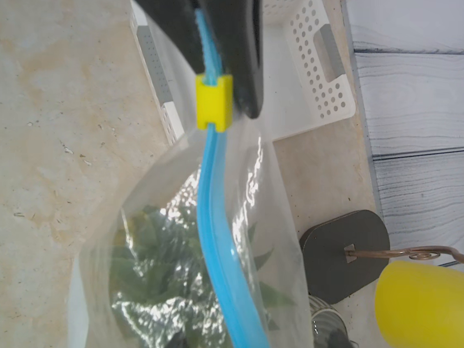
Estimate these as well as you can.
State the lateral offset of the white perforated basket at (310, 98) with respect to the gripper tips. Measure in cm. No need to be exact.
Right by 8cm.
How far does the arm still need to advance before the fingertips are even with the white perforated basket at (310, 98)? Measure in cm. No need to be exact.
About 41cm.
